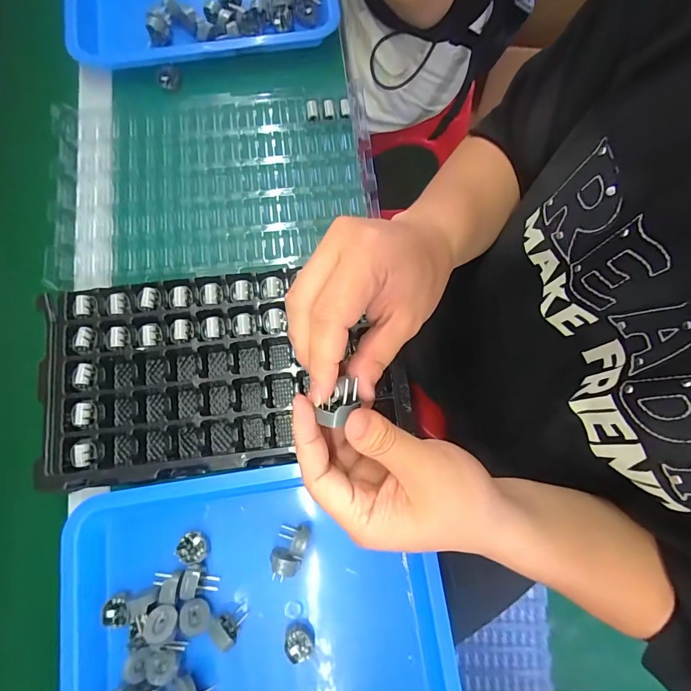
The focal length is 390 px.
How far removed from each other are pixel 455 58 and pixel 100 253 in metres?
0.644

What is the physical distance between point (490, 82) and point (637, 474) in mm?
1063

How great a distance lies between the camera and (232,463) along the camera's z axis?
0.369 metres

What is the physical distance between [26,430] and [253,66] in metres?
1.531

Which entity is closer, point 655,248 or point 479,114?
point 655,248

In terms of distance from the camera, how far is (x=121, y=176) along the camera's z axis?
461 millimetres

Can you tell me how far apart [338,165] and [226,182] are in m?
0.132

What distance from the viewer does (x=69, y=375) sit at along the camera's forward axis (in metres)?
0.392

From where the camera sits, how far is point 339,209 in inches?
17.93

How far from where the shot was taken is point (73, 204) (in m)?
0.452

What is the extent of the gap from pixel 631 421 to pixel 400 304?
0.173 metres

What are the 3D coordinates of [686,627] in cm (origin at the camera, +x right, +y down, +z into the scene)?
(23.7, 19.6, 27.3)

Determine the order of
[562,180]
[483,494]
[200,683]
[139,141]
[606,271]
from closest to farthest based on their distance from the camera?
[483,494] → [606,271] → [562,180] → [200,683] → [139,141]

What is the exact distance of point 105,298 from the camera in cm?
41.4

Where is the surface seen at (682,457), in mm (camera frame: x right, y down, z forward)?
(199, 66, 231)

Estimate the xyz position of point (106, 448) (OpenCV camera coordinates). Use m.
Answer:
(-0.232, 0.101, 0.382)

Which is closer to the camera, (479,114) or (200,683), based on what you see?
(200,683)

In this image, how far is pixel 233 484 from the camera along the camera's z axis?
0.366 metres

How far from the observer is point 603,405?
27.2 cm

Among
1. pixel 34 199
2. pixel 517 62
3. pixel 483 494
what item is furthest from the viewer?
pixel 34 199

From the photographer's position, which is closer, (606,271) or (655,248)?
(655,248)

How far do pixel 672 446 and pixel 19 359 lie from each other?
76.70 inches

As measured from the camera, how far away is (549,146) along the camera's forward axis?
1.032ft
